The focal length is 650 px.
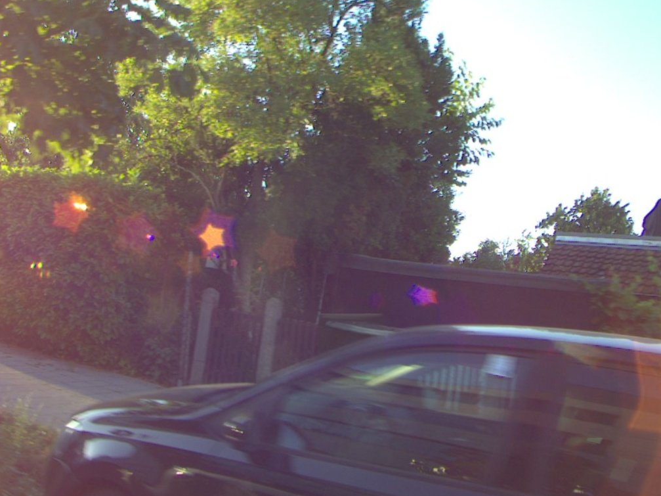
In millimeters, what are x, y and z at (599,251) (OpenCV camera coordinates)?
(6498, 99, 16273)

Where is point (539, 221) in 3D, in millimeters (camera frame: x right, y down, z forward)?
(12153, -1478, 38974)

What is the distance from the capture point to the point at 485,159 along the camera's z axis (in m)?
13.4

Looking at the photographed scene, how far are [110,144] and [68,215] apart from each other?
13.1ft

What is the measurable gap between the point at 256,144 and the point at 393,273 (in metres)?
3.50

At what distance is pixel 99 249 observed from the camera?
27.0 feet

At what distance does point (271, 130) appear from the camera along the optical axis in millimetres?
7899

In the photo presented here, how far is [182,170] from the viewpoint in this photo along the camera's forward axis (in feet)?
32.7

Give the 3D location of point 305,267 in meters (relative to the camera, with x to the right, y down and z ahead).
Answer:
(-0.45, 0.32, 11.23)

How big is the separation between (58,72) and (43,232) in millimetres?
4868

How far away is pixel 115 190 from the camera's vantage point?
8349 mm

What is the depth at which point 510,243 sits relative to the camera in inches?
2063

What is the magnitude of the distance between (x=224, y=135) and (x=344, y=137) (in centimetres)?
177

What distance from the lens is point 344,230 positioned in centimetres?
1009

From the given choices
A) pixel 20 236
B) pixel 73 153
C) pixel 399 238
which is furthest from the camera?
pixel 399 238

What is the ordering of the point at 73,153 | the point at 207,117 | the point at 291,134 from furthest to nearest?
the point at 291,134 → the point at 207,117 → the point at 73,153

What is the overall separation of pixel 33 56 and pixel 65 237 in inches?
203

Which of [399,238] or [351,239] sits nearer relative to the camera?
[351,239]

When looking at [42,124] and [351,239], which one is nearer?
[42,124]

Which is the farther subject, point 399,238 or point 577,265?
point 577,265

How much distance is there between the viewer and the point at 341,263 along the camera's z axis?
10.7m

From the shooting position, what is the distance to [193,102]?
4448 millimetres

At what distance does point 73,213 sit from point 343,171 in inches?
147
